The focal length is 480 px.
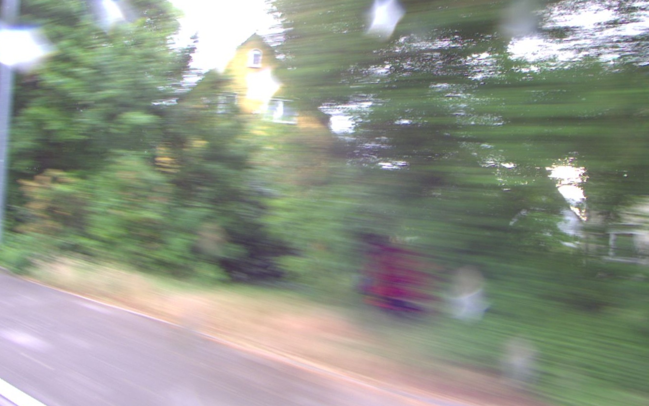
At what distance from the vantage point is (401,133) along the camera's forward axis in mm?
4741

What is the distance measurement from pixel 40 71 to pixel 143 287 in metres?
6.04

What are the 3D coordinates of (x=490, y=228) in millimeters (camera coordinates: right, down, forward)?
(1667, 250, 4687)

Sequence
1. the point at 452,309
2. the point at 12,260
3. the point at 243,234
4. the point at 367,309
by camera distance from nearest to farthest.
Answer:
the point at 452,309 → the point at 367,309 → the point at 12,260 → the point at 243,234

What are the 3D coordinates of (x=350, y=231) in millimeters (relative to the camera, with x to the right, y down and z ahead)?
(437, 460, 7905)

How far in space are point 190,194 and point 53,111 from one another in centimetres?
338

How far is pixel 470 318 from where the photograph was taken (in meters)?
4.52

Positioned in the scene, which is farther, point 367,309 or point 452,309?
point 367,309

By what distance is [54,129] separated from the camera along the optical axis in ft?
33.6

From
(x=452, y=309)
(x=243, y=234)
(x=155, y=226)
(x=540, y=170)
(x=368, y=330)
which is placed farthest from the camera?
(x=243, y=234)

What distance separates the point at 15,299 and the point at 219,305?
2.76m

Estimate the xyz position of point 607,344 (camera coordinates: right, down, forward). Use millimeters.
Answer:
(2461, 1175, 3915)

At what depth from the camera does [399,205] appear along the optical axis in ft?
18.7

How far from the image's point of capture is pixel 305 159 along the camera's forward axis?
5613 mm

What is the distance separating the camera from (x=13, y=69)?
37.7 feet

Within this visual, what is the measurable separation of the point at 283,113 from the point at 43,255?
5706mm

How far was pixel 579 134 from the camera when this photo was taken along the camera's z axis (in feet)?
11.9

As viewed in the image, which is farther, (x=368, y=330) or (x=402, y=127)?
(x=368, y=330)

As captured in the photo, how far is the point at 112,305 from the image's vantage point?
6912 mm

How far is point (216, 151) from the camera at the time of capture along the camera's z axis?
11.8 metres

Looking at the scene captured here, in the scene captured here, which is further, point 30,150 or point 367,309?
point 30,150

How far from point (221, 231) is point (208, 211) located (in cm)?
53

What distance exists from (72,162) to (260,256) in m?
6.90
